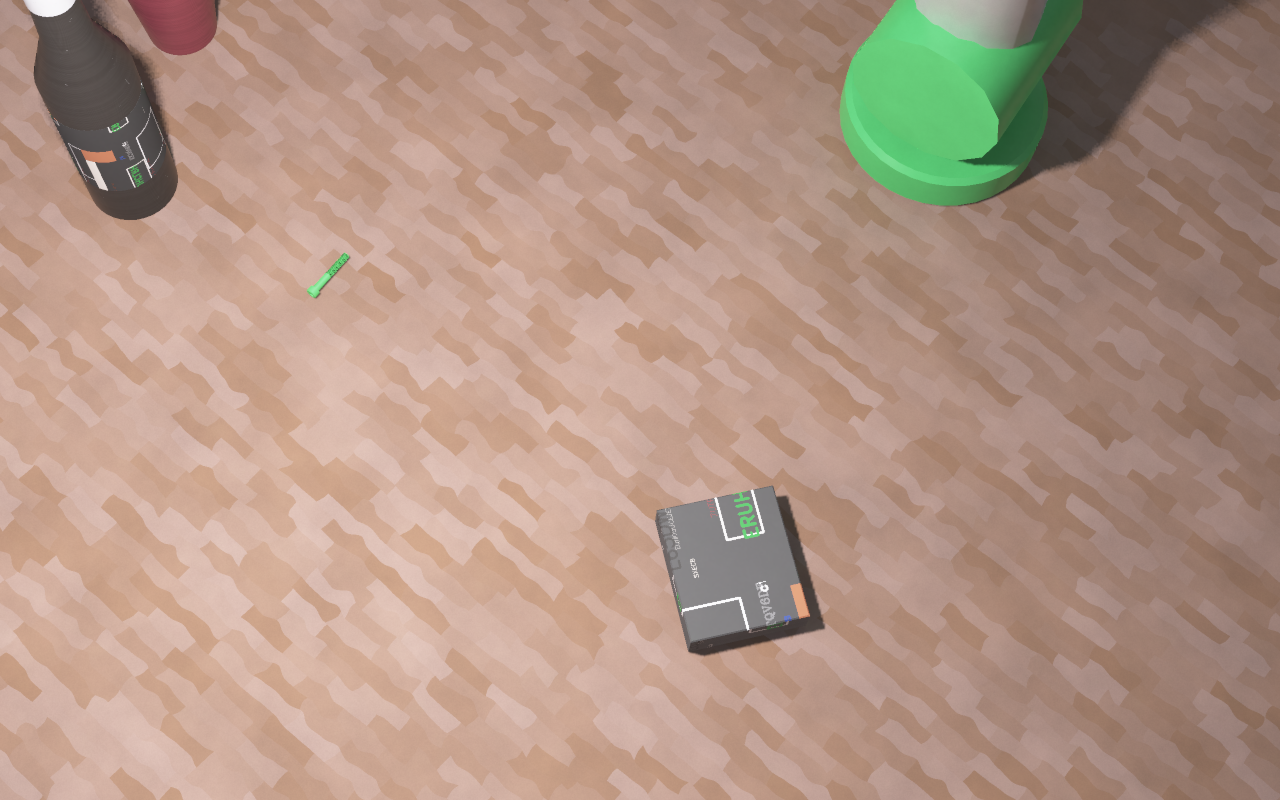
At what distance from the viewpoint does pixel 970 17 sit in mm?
1081

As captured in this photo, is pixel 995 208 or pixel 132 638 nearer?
pixel 132 638

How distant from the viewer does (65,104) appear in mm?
1073

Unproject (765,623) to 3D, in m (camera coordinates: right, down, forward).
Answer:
(0.077, 0.137, 1.087)

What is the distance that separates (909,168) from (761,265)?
0.392 ft

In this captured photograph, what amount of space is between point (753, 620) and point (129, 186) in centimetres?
49.5

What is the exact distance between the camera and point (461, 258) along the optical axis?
3.941 feet

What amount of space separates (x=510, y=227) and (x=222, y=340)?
20.7 cm

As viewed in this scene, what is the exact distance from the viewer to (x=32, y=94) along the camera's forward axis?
123.7cm

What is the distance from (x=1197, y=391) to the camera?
1185mm

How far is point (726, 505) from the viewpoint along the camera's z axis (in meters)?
1.115

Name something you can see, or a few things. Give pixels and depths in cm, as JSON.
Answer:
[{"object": "bolt", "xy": [327, 276], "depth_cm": 118.5}]

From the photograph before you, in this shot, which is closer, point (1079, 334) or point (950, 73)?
point (950, 73)

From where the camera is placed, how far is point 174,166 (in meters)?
1.207

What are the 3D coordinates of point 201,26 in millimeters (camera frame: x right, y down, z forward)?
(-305, -260, 1233)

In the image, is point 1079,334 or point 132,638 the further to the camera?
point 1079,334

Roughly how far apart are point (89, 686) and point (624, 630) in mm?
328

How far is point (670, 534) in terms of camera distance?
1106 mm
